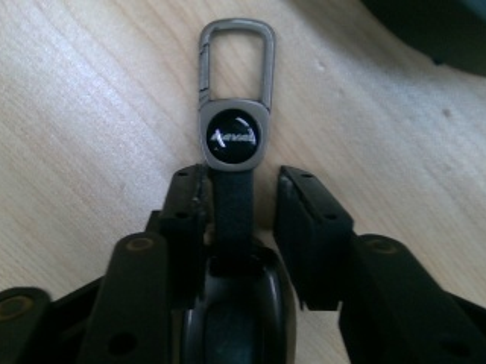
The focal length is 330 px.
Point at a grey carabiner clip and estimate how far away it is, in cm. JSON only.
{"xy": [233, 117], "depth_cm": 8.0}
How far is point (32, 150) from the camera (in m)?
0.11
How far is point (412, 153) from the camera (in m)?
0.10
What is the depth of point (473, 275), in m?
0.11
